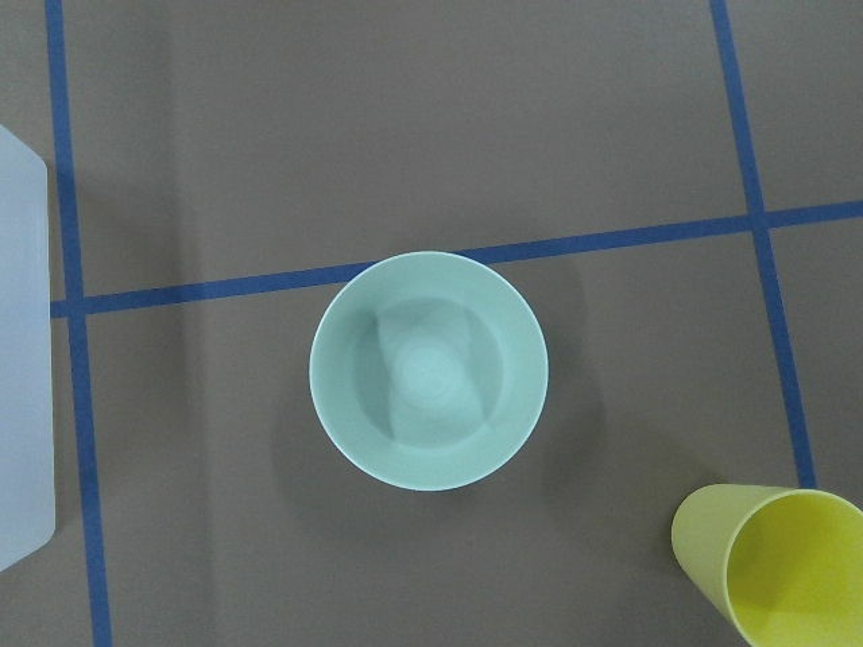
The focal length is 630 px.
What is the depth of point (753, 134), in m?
0.370
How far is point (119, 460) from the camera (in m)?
0.344
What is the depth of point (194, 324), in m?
0.352
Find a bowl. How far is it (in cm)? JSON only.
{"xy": [429, 357], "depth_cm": 35.2}
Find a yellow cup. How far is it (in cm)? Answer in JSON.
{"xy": [771, 553], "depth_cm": 33.5}
